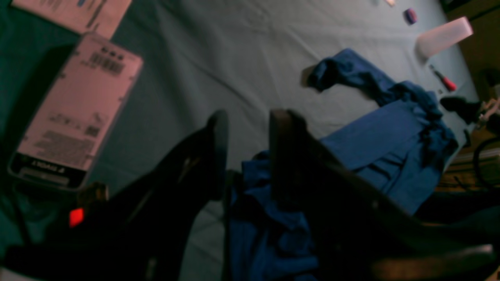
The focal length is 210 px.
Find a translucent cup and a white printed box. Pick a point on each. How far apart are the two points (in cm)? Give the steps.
Translucent cup: at (443, 36), depth ≈ 61.9 cm
White printed box: at (79, 113), depth ≈ 16.3 cm
Gap across the image ≈ 75.5 cm
Depth gap = 61.9 − 16.3 = 45.6 cm
Straight-line distance = √(gap across the image² + depth gap²) = √(75.5² + 45.6²) = 88.2 cm
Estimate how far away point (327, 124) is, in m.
0.349
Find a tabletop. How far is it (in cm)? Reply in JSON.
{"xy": [235, 58], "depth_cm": 28.0}
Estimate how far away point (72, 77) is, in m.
0.166
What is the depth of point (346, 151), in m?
0.354
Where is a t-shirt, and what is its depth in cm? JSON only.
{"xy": [391, 144], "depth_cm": 42.8}
